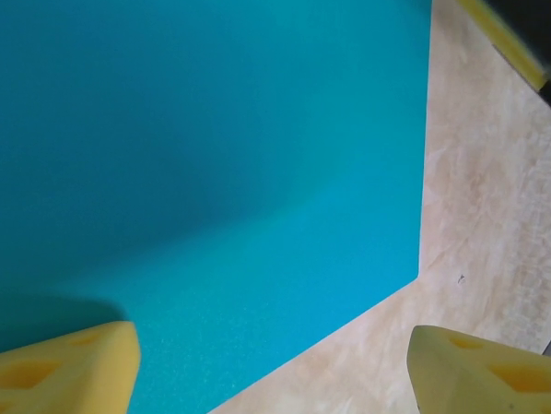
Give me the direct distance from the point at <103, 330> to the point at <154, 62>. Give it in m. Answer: My estimate is 0.064m.
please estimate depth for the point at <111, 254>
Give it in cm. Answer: It's 8.5cm away.
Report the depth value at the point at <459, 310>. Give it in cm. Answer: I'd estimate 25.9cm.
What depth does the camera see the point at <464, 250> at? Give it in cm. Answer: 24.7cm from the camera.
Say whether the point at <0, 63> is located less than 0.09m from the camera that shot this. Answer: Yes.
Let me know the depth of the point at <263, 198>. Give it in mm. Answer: About 115mm.
